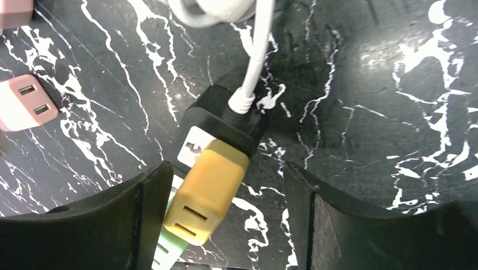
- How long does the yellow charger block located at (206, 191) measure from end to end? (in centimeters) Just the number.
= 5
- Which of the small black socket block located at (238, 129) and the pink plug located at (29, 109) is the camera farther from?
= pink plug
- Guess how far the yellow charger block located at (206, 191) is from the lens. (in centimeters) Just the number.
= 12
